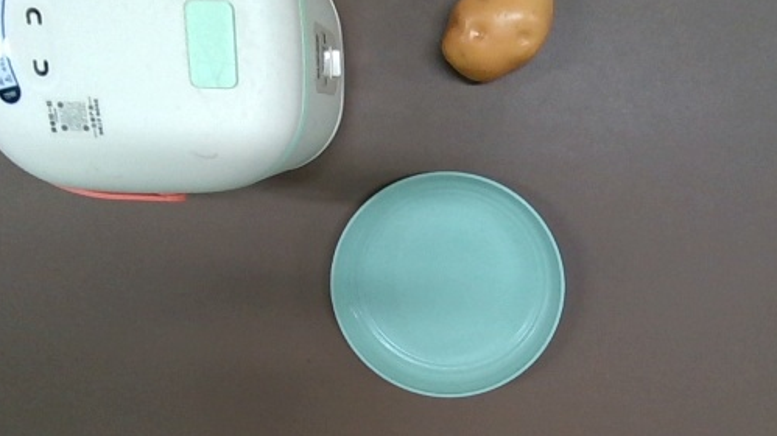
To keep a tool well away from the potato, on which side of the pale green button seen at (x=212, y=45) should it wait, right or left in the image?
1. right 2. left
2. left
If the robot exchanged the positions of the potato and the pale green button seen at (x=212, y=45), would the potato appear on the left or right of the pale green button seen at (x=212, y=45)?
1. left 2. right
1. left
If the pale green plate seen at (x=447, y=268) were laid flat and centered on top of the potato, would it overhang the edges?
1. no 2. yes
2. yes
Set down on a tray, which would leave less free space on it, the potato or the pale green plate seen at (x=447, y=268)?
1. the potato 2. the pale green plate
2. the pale green plate
